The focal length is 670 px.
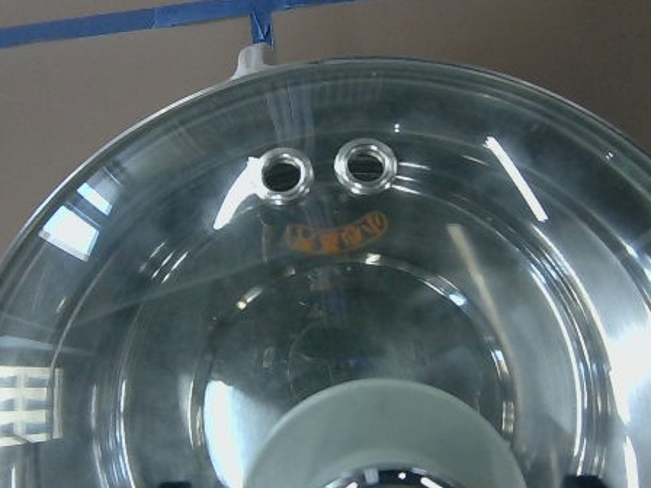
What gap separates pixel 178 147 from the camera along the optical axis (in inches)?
7.46

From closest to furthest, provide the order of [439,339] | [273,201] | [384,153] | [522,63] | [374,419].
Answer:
1. [374,419]
2. [384,153]
3. [273,201]
4. [439,339]
5. [522,63]

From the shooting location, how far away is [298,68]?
0.178 meters

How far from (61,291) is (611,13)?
10.87 inches

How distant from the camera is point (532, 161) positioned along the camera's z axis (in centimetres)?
19.2

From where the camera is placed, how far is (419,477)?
129 millimetres

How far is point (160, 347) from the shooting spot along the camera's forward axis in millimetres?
280

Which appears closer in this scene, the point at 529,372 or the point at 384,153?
the point at 384,153

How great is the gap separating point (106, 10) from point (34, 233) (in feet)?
0.578

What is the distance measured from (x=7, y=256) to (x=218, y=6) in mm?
185

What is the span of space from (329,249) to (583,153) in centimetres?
12.4

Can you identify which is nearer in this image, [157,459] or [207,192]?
[207,192]

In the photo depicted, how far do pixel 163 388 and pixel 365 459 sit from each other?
16.7 centimetres

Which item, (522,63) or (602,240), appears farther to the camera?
(522,63)

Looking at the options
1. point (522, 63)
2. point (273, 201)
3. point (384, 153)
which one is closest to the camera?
point (384, 153)

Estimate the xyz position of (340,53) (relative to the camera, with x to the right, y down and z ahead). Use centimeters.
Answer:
(0.7, -9.1, 32.0)

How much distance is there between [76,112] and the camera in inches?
12.61

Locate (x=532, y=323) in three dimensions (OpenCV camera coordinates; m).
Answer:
(0.081, 0.031, 0.262)

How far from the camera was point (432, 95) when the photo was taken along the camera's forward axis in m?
0.185

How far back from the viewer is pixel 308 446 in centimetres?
14.7

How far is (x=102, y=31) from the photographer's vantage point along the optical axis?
0.320 meters

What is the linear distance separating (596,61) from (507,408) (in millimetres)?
170

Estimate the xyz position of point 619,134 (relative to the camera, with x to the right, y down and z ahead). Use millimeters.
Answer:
(78, -29, 177)
